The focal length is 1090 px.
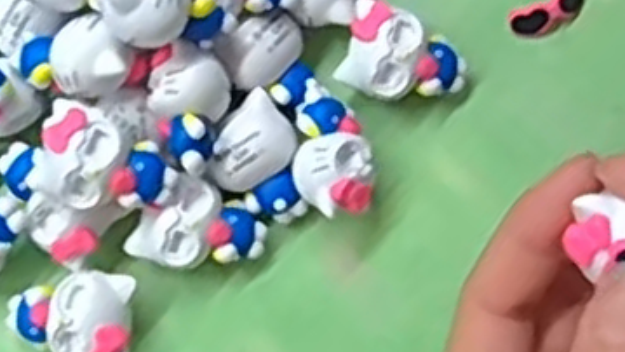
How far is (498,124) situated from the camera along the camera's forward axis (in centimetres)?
30.8

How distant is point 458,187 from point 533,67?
0.041 metres

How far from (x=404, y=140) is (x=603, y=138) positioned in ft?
0.183

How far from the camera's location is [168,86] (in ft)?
0.915

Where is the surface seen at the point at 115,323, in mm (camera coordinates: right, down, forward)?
(-51, 38, 289)

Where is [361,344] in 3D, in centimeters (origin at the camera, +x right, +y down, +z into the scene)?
(1.4, 4.6, 30.4)

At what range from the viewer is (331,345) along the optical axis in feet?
0.997

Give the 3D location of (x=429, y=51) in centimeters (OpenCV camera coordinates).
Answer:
(3.2, -3.4, 29.9)

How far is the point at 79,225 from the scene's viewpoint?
0.957 ft

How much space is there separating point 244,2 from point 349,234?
71 mm

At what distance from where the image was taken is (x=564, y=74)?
1.007 feet

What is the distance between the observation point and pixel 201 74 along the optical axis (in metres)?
0.282

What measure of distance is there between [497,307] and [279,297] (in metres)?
0.091

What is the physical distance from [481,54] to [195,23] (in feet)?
0.277

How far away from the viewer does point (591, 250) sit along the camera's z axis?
0.707 feet

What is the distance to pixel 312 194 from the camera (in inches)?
11.33

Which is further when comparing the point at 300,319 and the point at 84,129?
the point at 300,319

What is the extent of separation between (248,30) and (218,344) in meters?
0.086

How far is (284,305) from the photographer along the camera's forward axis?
305 millimetres

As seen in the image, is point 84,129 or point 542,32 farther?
point 542,32
